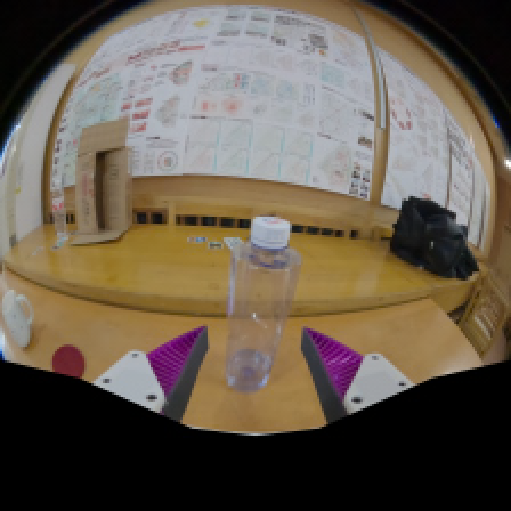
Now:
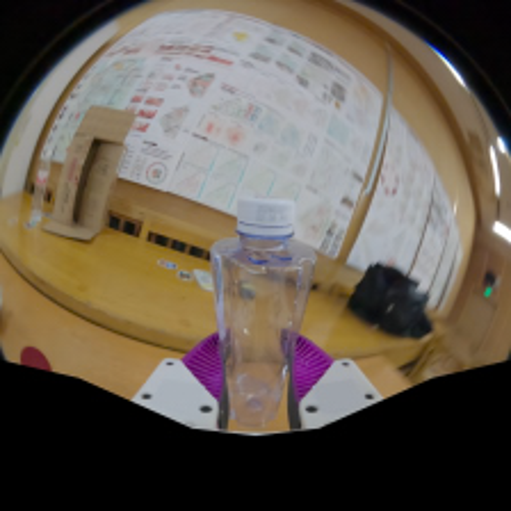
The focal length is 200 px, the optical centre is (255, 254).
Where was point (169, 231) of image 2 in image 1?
[196, 210]
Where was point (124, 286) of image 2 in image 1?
[155, 267]
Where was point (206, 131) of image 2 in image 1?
[202, 110]
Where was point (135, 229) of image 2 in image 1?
[163, 217]
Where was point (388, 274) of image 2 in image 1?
[424, 209]
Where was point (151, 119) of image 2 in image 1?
[147, 118]
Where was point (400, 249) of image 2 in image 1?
[432, 184]
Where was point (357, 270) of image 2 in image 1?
[392, 209]
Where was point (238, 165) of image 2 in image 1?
[244, 130]
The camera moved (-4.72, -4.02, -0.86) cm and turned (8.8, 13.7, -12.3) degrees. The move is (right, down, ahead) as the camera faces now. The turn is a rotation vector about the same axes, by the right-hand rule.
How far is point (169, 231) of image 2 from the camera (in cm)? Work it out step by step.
In image 1: (196, 210)
Lens distortion: too large to triangulate
Estimated depth ≈ 70.8 cm
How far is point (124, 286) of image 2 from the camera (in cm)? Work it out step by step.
In image 1: (155, 267)
Lens distortion: too large to triangulate
Estimated depth ≈ 35.6 cm
